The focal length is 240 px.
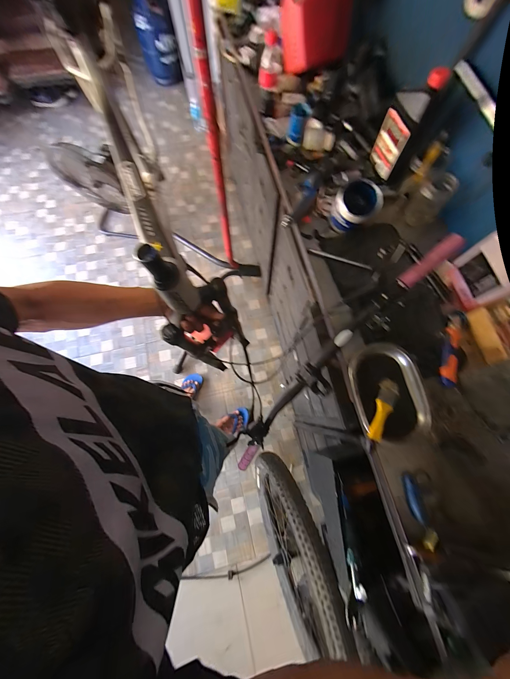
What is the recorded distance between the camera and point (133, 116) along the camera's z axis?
76.9 cm

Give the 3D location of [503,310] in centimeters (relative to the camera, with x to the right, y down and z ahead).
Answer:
(49.5, -5.7, 48.7)

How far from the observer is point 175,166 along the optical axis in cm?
180.6

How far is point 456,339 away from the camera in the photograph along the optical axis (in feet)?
1.869

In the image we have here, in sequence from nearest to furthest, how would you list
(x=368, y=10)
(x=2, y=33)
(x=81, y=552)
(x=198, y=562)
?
(x=81, y=552) < (x=368, y=10) < (x=198, y=562) < (x=2, y=33)

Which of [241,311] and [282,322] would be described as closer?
[282,322]

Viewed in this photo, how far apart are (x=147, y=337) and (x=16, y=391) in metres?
1.362

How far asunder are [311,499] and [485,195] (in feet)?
4.358

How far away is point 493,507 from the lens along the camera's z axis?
19.01 inches

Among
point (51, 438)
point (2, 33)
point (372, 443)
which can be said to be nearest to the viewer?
point (51, 438)

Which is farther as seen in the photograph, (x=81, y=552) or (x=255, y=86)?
(x=255, y=86)

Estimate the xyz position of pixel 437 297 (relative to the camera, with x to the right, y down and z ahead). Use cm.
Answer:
(45.8, -10.7, 61.4)

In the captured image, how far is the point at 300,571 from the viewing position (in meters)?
0.976

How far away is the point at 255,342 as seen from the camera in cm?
147.1

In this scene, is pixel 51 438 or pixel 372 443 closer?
pixel 51 438

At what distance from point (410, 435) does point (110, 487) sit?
0.555 metres

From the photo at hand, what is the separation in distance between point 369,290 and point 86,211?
1921 mm

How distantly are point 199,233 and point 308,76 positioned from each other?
101.3cm

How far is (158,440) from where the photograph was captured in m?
0.351

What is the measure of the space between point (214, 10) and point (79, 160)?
0.885 m

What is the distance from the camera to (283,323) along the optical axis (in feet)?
4.292

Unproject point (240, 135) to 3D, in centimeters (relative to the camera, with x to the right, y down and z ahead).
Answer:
(-7.3, -102.4, 122.9)

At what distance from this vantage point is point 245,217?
156.4 cm
